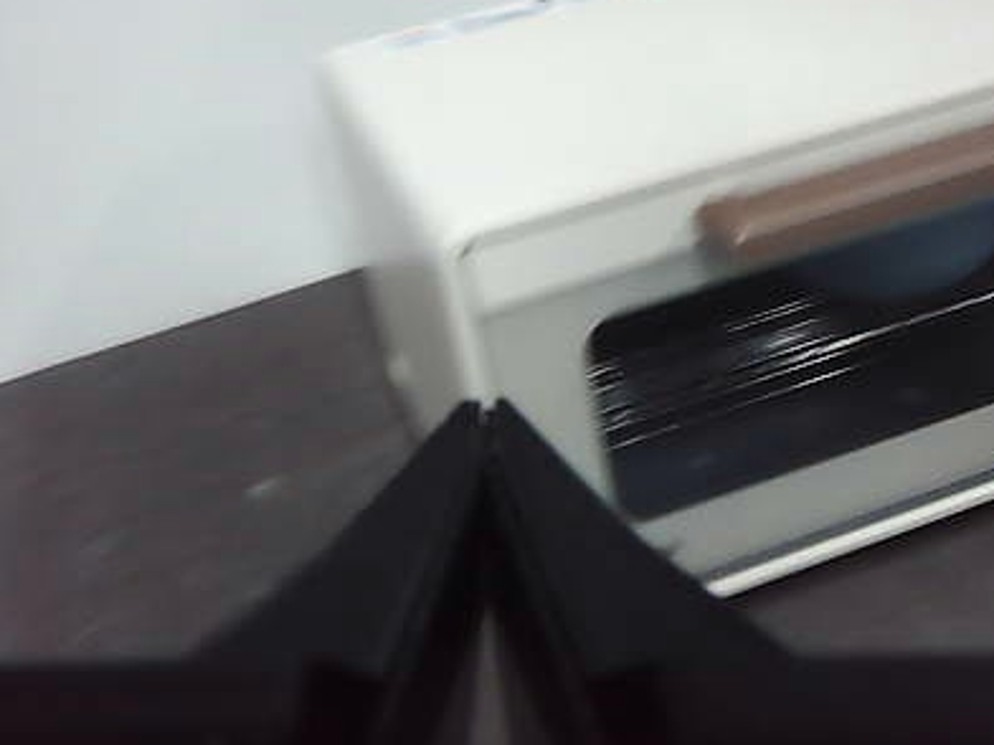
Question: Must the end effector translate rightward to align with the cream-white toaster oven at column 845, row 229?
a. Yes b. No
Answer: a

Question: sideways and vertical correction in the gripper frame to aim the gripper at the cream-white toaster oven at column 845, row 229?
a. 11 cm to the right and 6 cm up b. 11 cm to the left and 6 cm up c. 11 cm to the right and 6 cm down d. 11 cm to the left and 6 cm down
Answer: c

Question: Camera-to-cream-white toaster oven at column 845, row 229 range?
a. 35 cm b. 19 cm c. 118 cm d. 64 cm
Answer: a

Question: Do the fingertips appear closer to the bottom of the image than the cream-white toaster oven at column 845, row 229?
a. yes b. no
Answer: a

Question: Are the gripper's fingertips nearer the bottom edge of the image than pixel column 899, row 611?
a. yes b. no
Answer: b

